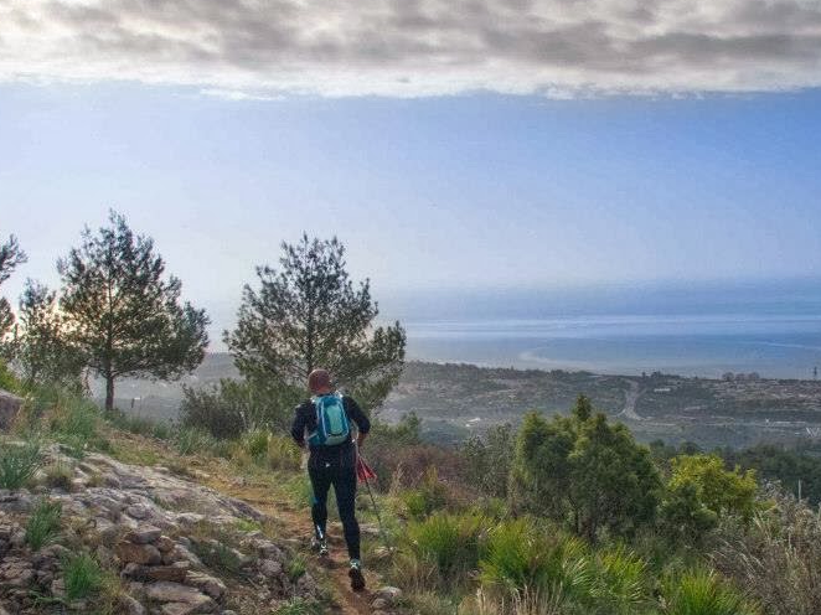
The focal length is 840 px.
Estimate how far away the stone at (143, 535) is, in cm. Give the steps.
Edges: (126, 535), (161, 535)
Actual size ≈ 26.5 cm
Size in pixels = 161 - 126 = 35 px
Distance from the camera = focal length · actual size / size in pixels = 840 · 26.5 / 35 = 636.0 cm
